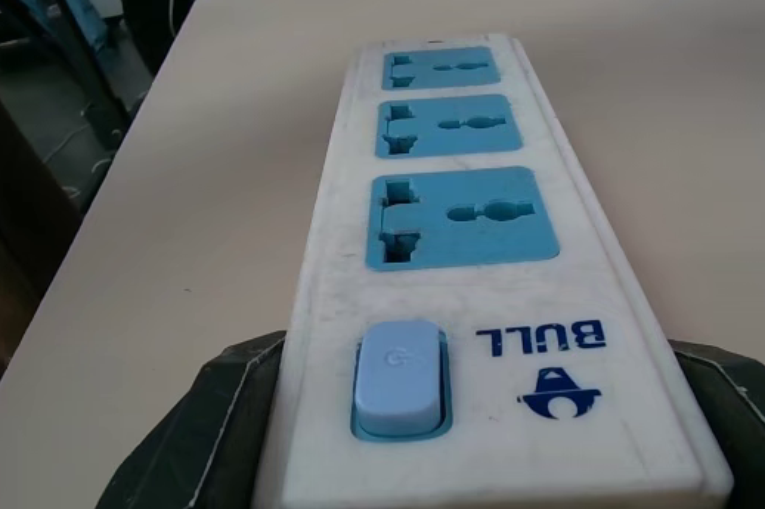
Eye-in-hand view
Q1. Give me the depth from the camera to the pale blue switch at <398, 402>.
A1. 7 cm.

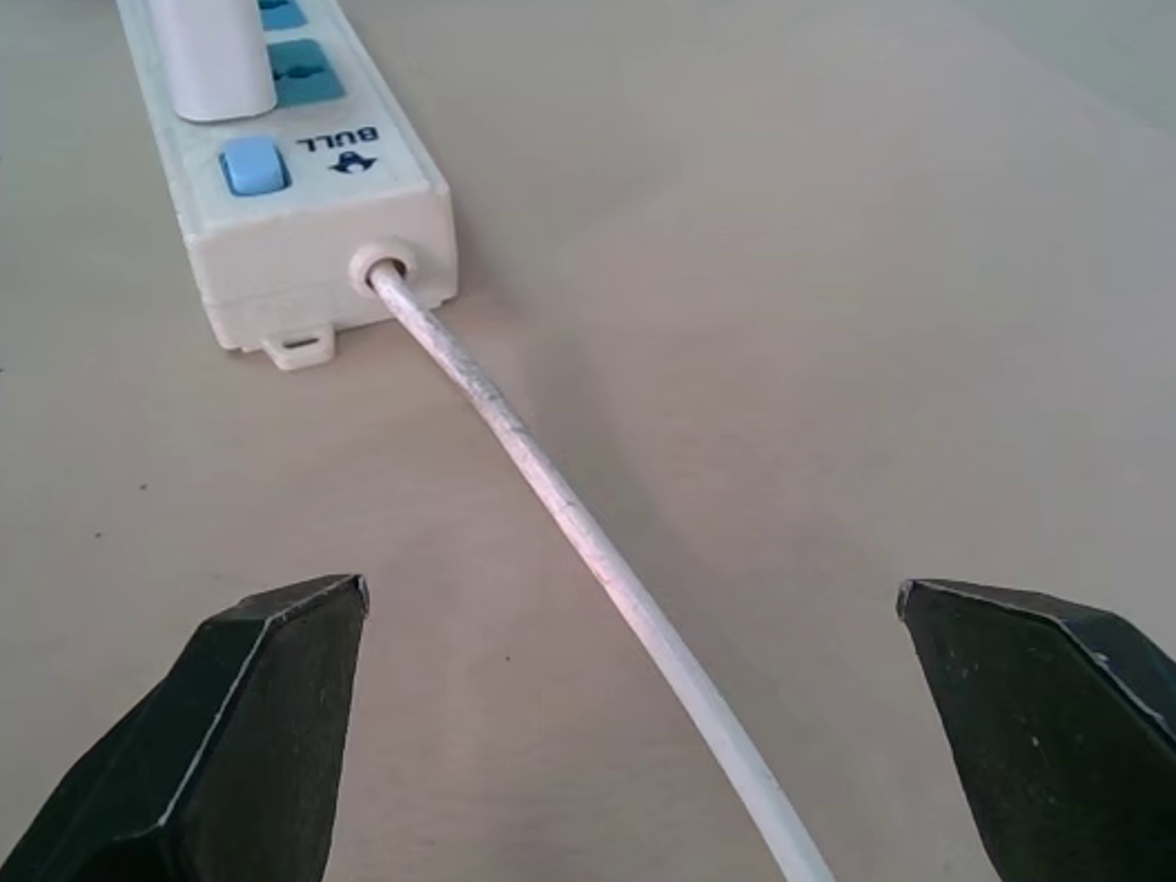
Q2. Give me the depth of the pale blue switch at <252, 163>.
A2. 19 cm.

